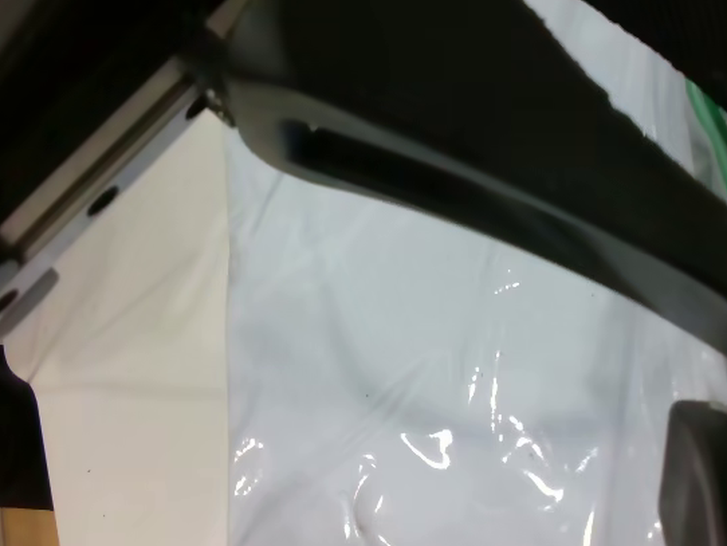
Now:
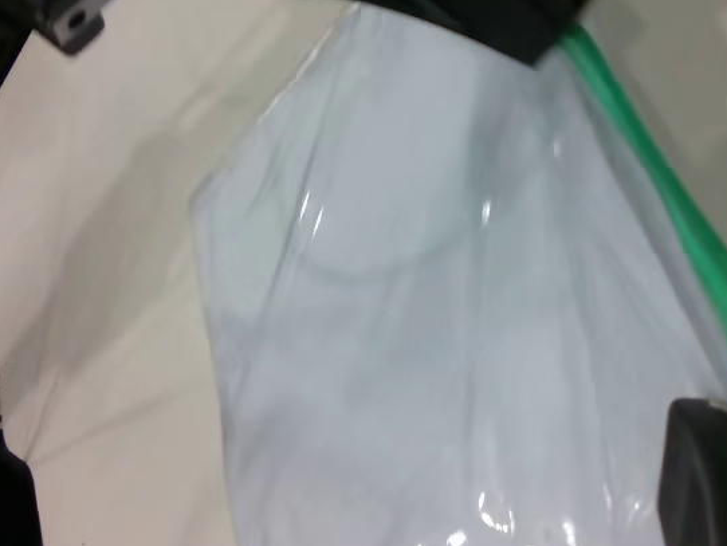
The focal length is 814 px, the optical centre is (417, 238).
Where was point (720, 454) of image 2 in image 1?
on the gripper
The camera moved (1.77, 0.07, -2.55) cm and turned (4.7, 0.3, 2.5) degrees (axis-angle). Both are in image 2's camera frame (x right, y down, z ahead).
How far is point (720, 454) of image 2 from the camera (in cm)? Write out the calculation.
In image 1: it moves with the camera, so can't triangulate
Depth ~ 10.5 cm
